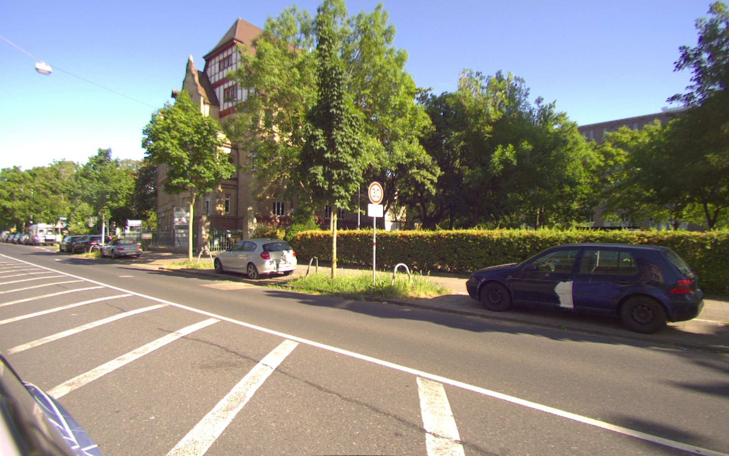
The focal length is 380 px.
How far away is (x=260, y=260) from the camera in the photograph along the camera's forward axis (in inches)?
524

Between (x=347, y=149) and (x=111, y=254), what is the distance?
807 inches

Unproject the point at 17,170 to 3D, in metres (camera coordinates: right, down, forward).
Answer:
(-66.56, -10.65, 73.79)

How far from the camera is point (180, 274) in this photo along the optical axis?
54.3ft

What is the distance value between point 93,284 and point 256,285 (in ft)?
15.6

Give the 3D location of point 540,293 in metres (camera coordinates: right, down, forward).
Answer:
(3.46, 1.24, 7.24)

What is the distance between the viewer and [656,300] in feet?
20.2

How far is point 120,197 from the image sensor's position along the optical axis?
29.1 m

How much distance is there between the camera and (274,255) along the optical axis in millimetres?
13450

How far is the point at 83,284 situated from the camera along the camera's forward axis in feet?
37.1

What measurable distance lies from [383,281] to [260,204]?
24.6 meters

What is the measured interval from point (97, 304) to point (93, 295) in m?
1.70

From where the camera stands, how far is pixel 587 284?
6770 mm

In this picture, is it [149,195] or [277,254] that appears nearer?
[277,254]

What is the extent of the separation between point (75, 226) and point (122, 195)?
130ft

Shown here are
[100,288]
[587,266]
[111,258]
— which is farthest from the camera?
[111,258]

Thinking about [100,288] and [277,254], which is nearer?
[100,288]

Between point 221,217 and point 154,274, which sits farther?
point 221,217

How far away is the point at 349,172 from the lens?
11.2 meters

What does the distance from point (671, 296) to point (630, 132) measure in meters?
51.8

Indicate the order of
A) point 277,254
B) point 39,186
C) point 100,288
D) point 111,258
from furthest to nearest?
point 39,186
point 111,258
point 277,254
point 100,288

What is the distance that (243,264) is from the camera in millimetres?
13859

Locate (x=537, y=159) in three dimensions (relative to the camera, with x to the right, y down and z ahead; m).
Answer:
(11.65, -4.23, 24.70)
